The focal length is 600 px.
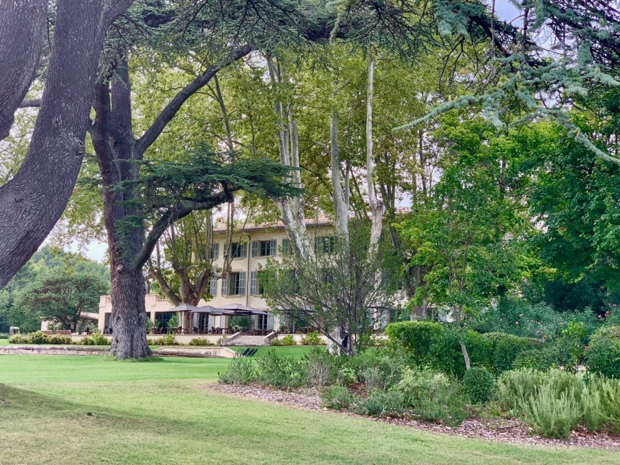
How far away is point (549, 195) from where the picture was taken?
16488 mm

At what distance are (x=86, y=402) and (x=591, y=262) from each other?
12892 mm

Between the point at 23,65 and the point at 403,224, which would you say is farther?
the point at 403,224

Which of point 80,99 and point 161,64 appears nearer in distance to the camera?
point 80,99

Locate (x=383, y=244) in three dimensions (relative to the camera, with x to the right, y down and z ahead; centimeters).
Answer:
(163, 27, 1334)

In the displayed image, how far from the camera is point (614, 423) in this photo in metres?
8.33

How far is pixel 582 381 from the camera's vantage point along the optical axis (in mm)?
9209

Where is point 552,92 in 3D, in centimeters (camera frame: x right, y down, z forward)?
(211, -121, 521)

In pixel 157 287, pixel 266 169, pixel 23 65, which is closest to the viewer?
pixel 23 65

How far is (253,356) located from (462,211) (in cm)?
1016

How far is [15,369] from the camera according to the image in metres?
15.8

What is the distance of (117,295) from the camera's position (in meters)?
18.9

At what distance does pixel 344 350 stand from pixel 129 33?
25.9 ft

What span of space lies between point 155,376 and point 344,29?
8.72m

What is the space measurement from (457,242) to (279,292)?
404 cm

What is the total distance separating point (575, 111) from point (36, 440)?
55.8 ft

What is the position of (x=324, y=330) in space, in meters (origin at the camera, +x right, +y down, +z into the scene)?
(0.31, 2.14, 13.13)

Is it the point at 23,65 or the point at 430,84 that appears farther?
the point at 430,84

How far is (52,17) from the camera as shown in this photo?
11.7 metres

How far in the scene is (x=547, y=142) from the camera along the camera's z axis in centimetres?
1956

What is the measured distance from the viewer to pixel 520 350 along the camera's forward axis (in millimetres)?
10770

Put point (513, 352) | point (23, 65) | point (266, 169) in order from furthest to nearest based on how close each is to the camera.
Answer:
point (266, 169) → point (513, 352) → point (23, 65)

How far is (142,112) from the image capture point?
79.8ft
